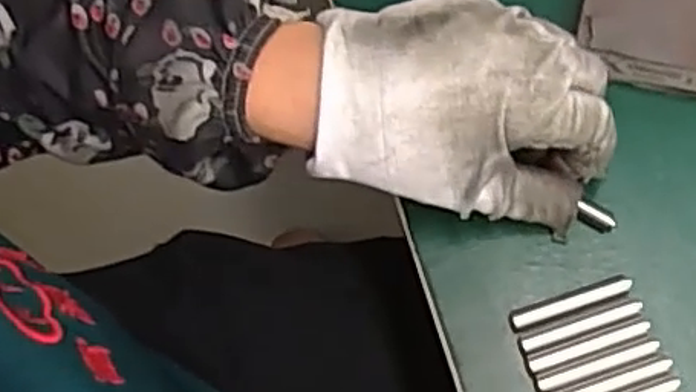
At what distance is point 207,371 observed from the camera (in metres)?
0.477

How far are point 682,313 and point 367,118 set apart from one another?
14.1cm

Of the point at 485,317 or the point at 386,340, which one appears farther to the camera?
the point at 386,340

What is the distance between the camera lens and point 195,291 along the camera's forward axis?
1.648 feet

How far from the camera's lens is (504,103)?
0.298 metres

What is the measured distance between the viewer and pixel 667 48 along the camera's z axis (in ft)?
1.110

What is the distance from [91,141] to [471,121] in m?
0.163

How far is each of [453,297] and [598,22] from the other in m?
0.127

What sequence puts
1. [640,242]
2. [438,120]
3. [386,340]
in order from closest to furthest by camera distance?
[438,120], [640,242], [386,340]

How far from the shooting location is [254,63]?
317 mm

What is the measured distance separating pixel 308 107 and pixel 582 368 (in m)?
0.138

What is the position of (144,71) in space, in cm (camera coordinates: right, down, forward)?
(-6.9, -4.3, 32.3)

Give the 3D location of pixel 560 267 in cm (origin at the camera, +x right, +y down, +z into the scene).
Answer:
(8.3, 2.8, 33.2)

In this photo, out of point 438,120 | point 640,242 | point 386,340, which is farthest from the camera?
point 386,340

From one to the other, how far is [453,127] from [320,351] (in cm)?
20.8

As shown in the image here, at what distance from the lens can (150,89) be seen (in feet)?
1.063

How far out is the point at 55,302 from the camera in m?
0.307

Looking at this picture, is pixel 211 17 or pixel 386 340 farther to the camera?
pixel 386 340

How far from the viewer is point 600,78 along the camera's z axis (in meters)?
0.324

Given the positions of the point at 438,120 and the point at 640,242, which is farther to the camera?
the point at 640,242

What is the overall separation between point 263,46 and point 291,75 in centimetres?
1.5

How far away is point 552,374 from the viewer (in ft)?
1.041

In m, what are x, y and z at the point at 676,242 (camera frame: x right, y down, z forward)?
(0.131, 0.019, 0.332)
